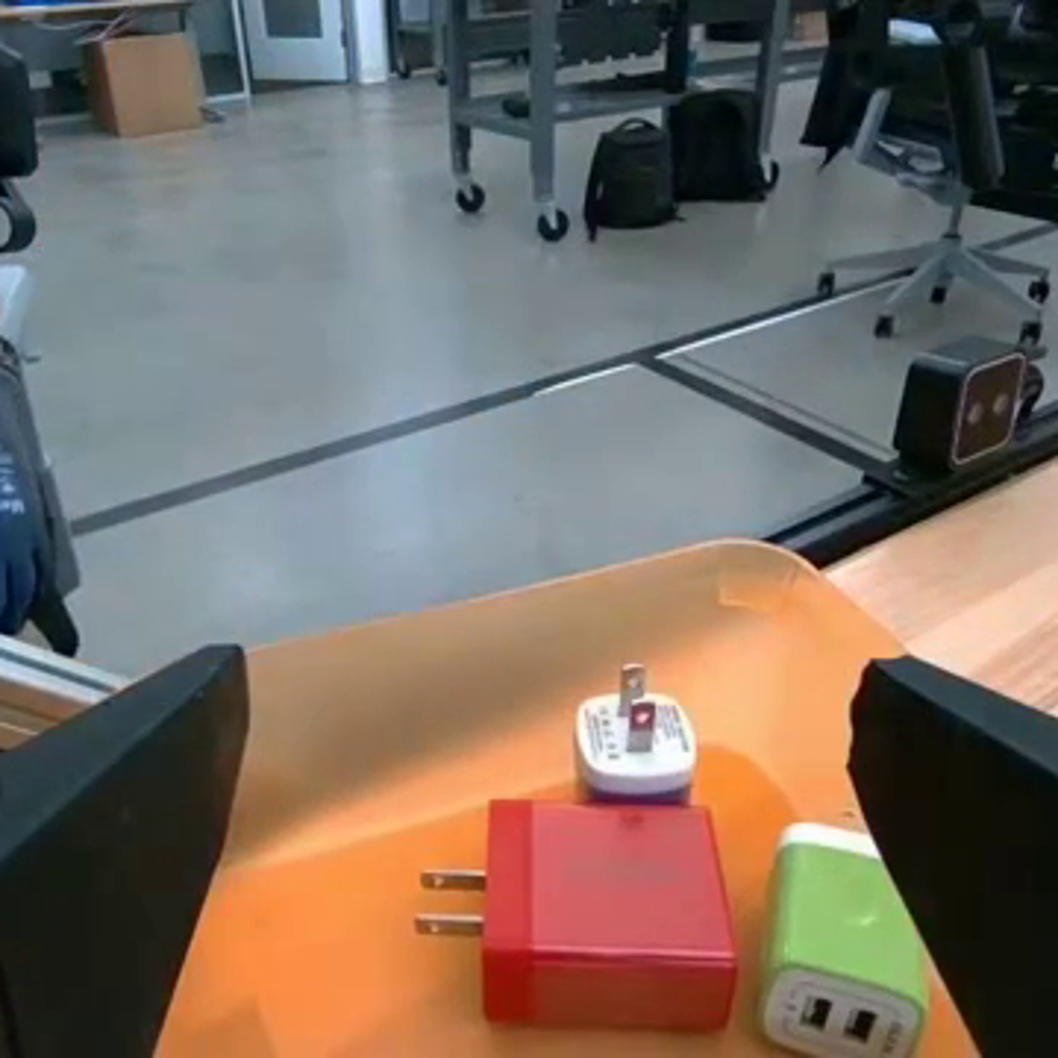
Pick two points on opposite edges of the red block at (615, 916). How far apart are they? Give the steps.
Actual size ≈ 5.3 cm
Endpoints: (486, 913), (730, 919)
Apparent size = √((730 - 486)² + (919 - 913)²) = 244 px
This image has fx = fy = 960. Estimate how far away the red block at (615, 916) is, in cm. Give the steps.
Distance = focal length · actual size / apparent size = 960 · 5.3 / 244 = 20.9 cm
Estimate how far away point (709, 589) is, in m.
0.265
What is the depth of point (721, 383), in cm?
252.2
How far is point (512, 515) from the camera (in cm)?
201.8
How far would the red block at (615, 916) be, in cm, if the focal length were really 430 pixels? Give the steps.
Distance = focal length · actual size / apparent size = 430 · 5.3 / 244 = 9.3 cm
